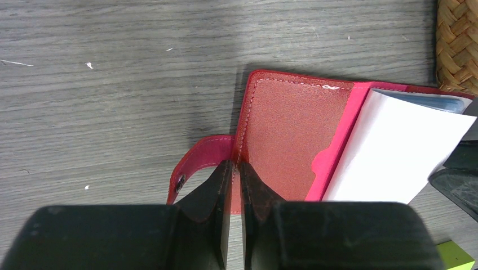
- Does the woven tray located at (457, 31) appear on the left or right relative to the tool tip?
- right
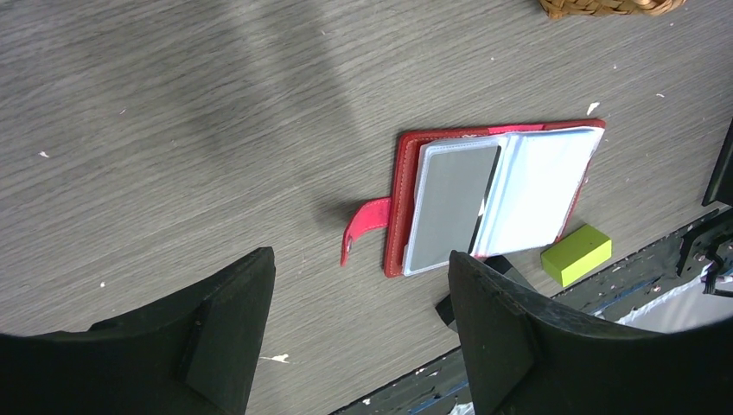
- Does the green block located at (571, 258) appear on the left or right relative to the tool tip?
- right
